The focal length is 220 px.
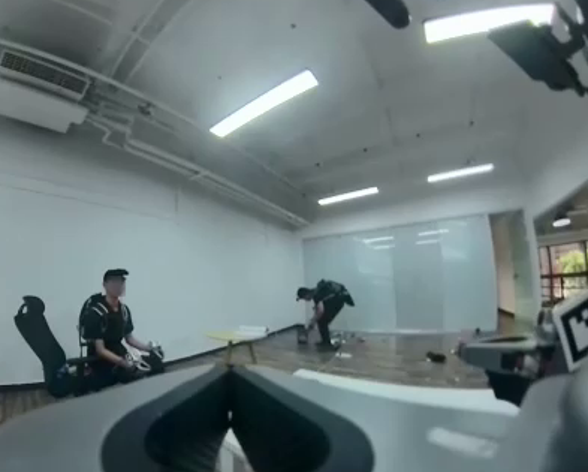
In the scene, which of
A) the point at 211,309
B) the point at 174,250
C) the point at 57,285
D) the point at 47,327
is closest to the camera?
the point at 47,327

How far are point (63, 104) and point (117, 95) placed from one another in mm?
631

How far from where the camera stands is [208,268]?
10.112 ft

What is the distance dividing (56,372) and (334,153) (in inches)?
186.02

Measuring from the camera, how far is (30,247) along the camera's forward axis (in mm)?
1123

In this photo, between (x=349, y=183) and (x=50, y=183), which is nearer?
(x=50, y=183)

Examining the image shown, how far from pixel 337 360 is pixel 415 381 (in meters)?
1.061

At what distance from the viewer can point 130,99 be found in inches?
69.77

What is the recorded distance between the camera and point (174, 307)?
8.097 ft

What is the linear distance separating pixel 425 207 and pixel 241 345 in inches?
167.56

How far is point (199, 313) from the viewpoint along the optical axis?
9.240 feet

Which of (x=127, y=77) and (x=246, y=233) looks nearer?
(x=127, y=77)

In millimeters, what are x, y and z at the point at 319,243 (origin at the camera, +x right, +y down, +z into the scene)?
(581, 166, 5324)

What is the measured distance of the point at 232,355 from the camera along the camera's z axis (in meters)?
2.920

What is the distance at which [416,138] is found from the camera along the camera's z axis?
384.3 centimetres

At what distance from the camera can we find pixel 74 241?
4.955 feet

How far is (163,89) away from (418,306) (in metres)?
5.221

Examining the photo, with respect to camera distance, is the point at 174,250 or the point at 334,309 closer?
the point at 174,250

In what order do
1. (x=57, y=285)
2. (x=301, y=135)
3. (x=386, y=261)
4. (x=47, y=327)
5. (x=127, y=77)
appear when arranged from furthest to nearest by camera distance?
(x=386, y=261) > (x=301, y=135) > (x=127, y=77) > (x=57, y=285) > (x=47, y=327)

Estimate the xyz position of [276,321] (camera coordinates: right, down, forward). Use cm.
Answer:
(-30.9, 172.8, 445.0)

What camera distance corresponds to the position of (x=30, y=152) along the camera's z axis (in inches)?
45.85

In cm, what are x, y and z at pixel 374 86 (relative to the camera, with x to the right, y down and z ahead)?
(110.4, -186.9, 273.4)

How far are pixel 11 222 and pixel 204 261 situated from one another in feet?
7.834
